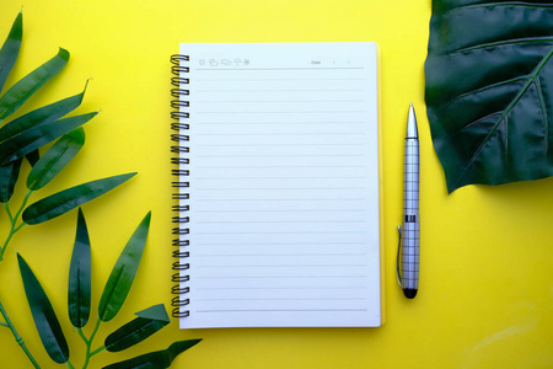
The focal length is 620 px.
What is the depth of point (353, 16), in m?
0.459
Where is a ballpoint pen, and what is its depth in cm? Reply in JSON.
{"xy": [409, 212], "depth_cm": 44.6}
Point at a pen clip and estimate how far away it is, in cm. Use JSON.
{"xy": [397, 258], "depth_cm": 45.2}
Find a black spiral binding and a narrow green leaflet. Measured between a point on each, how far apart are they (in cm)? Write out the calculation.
Black spiral binding: pixel (181, 185), depth ≈ 44.8 cm
Narrow green leaflet: pixel (80, 276), depth ≈ 44.0 cm
Difference across the image ≈ 9.5 cm
Depth difference = 44.8 - 44.0 = 0.8 cm
Straight-line distance = √(difference across the image² + depth difference²) = √(9.5² + 0.8²) = 9.5 cm
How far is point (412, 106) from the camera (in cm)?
45.2
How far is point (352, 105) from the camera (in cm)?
45.1
